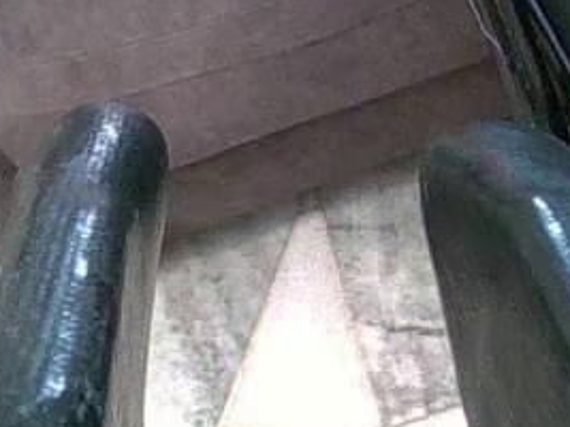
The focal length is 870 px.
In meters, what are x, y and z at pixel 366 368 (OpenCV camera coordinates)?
(0.082, 0.157, 0.932)

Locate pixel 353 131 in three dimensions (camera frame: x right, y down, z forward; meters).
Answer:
(0.066, -0.083, 0.860)

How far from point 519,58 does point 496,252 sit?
0.46 metres

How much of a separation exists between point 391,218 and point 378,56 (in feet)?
0.99

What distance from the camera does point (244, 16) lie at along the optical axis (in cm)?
70.4

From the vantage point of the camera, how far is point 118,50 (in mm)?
722

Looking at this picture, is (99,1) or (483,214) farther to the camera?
(99,1)

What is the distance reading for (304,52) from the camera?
731 millimetres

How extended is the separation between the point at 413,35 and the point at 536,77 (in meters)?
0.23

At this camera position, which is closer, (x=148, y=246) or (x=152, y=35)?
(x=148, y=246)

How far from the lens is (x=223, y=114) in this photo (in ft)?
2.55

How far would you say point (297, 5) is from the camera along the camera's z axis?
0.70m

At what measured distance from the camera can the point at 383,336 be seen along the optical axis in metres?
0.94

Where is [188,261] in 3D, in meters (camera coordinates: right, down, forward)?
(-0.123, 0.058, 1.107)

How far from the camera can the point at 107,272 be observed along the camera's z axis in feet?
0.22

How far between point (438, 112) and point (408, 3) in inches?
6.96

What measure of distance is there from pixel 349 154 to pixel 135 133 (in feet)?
2.67

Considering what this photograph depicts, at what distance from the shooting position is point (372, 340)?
3.103 feet

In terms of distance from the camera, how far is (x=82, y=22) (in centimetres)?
72.1
